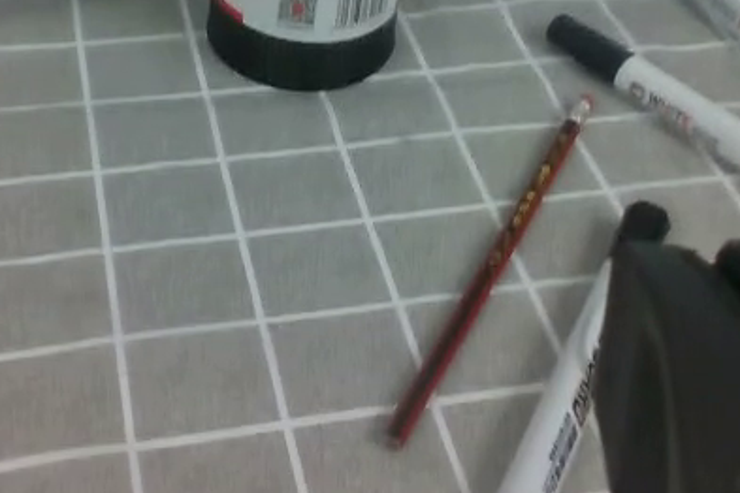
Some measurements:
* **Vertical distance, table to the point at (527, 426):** 0.0cm
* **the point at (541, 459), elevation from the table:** 1.5cm
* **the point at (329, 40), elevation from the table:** 2.7cm
